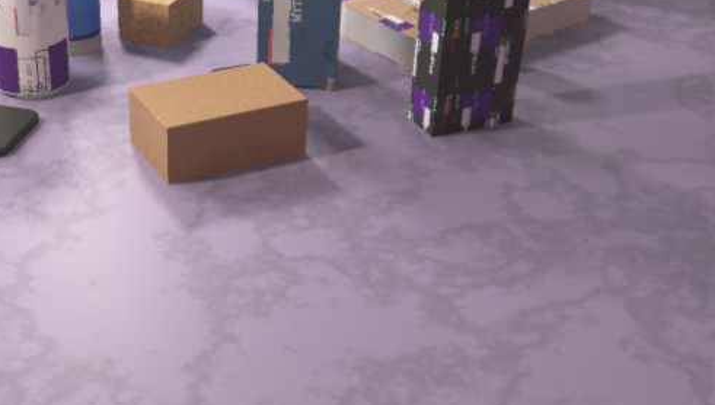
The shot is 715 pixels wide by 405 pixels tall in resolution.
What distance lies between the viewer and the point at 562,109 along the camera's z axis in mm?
994

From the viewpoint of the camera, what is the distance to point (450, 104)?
3.028 ft

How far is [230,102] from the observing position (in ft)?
2.808

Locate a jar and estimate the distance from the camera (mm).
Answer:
[25,8], 896 mm

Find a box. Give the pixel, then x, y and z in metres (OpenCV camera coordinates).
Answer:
[160, 9], at (-0.180, -0.177, 1.030)

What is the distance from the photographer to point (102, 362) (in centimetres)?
66.4

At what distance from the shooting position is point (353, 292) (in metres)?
0.741

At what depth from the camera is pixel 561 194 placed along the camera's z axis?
0.868 m
